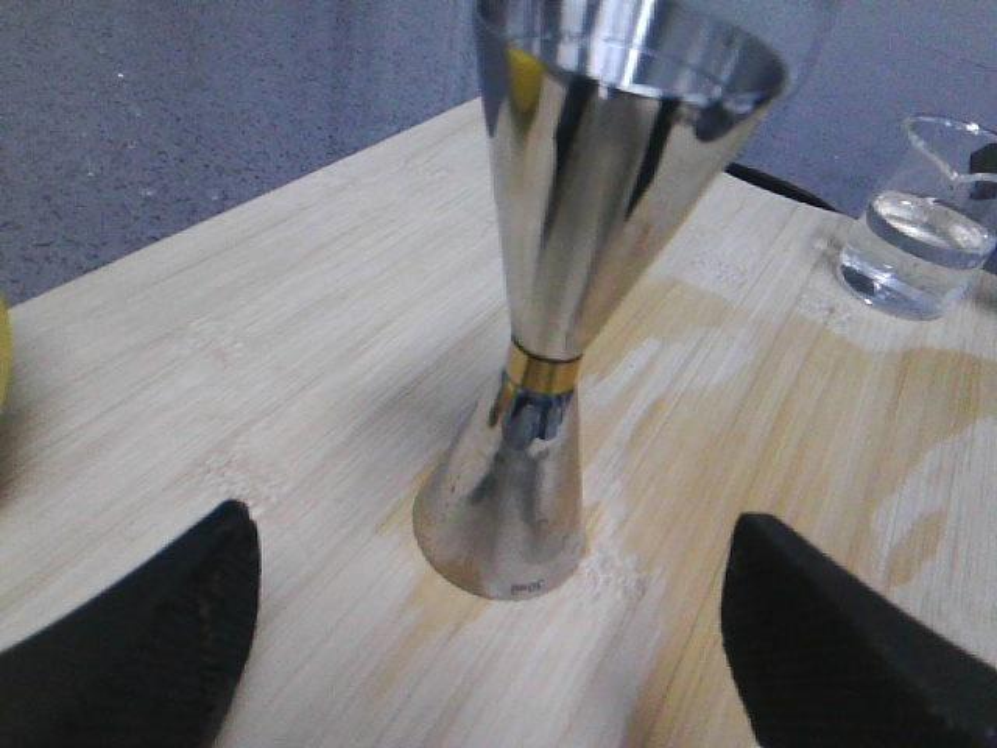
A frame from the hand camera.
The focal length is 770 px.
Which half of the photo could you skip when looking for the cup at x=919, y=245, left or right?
left
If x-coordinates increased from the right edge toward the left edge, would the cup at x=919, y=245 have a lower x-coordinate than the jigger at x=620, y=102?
yes
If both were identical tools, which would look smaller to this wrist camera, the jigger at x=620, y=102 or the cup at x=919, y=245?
the cup
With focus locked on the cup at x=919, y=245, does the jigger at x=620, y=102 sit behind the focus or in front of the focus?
in front of the focus
